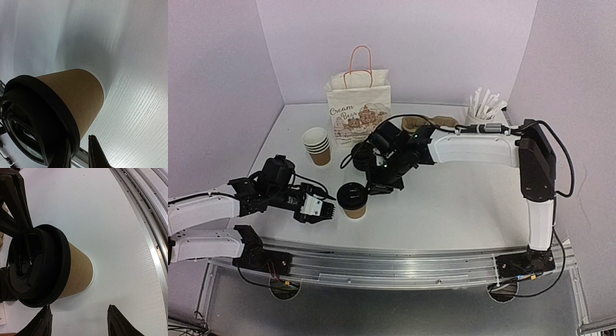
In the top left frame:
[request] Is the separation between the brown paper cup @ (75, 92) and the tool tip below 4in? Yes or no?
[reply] Yes
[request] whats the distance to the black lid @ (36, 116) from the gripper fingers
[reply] 39mm
